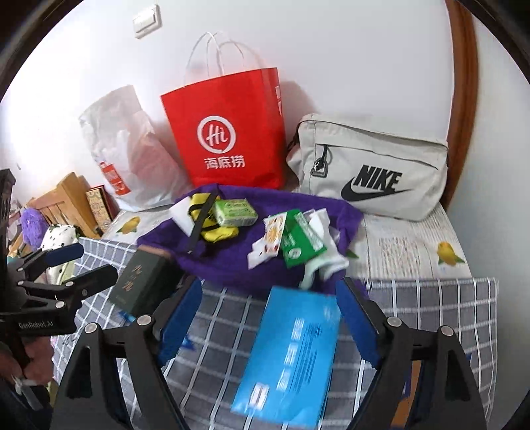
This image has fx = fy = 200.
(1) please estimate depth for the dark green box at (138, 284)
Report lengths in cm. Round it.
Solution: approximately 25 cm
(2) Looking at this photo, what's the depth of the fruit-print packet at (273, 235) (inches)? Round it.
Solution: approximately 12 in
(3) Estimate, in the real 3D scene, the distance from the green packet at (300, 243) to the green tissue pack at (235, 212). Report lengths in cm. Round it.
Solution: approximately 14 cm
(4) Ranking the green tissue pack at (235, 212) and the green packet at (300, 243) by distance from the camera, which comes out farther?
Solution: the green tissue pack
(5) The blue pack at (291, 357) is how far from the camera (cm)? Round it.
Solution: approximately 17 cm
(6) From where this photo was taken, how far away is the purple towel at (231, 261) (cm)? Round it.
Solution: approximately 34 cm
